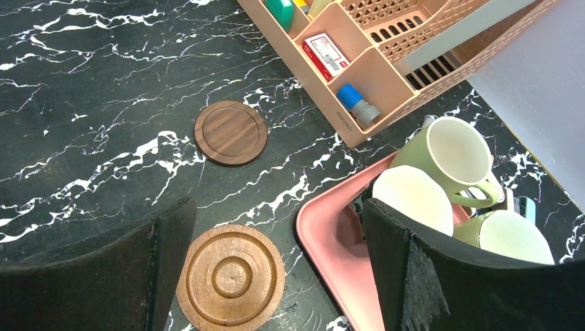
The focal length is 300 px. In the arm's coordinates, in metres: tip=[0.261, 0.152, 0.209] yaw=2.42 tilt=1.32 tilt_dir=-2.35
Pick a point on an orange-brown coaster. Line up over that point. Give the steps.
Orange-brown coaster: pixel (230, 287)
Where the gripper would land: (242, 259)
Gap right in the image ≈ -0.009 m
Gap up in the image ≈ -0.028 m
Image right, in the arm's axes = (cos(yaw), sin(yaw)) = (cos(2.42), sin(2.42)) = (-0.751, 0.661)
Image up, in the arm's axes = (-sin(yaw), cos(yaw)) = (-0.661, -0.751)
Move = gap right × image right + gap up × image up = -0.009 × (-0.751, 0.661) + (-0.028) × (-0.661, -0.751) = (0.025, 0.015) m
Goal = tip + move = (0.261, 0.152) + (0.025, 0.015) = (0.286, 0.167) m
Distance to move = √(0.025² + 0.015²) = 0.029 m
Lined up to begin with (within 0.02 m)? 0.029 ≥ 0.02, so no
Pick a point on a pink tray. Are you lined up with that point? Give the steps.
Pink tray: pixel (328, 220)
Where the gripper would land: (242, 259)
Gap right in the image ≈ 0.099 m
Gap up in the image ≈ 0.049 m
Image right, in the arm's axes = (cos(yaw), sin(yaw)) = (cos(2.42), sin(2.42)) = (-0.751, 0.661)
Image up, in the arm's axes = (-sin(yaw), cos(yaw)) = (-0.661, -0.751)
Move = gap right × image right + gap up × image up = 0.099 × (-0.751, 0.661) + 0.049 × (-0.661, -0.751) = (-0.107, 0.029) m
Goal = tip + move = (0.261, 0.152) + (-0.107, 0.029) = (0.154, 0.181) m
Distance to move = √((-0.107)² + 0.029²) = 0.111 m
Lined up (within 0.02 m)? 0.111 ≥ 0.02, so no
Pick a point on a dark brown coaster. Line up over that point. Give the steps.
Dark brown coaster: pixel (230, 125)
Where the gripper would land: (242, 259)
Gap right in the image ≈ -0.024 m
Gap up in the image ≈ 0.160 m
Image right, in the arm's axes = (cos(yaw), sin(yaw)) = (cos(2.42), sin(2.42)) = (-0.751, 0.661)
Image up, in the arm's axes = (-sin(yaw), cos(yaw)) = (-0.661, -0.751)
Move = gap right × image right + gap up × image up = -0.024 × (-0.751, 0.661) + 0.160 × (-0.661, -0.751) = (-0.088, -0.136) m
Goal = tip + move = (0.261, 0.152) + (-0.088, -0.136) = (0.173, 0.016) m
Distance to move = √((-0.088)² + (-0.136)²) = 0.162 m
Lined up to begin with (within 0.02 m)? 0.162 ≥ 0.02, so no
